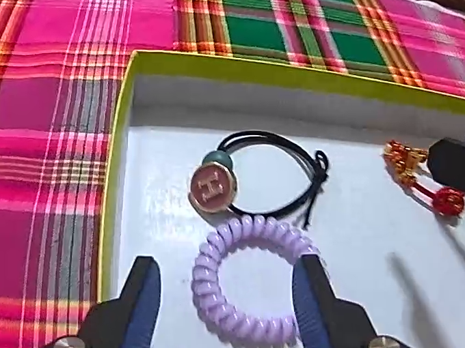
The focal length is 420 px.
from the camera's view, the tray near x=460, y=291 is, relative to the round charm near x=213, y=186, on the right.
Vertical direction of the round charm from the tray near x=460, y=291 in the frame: up
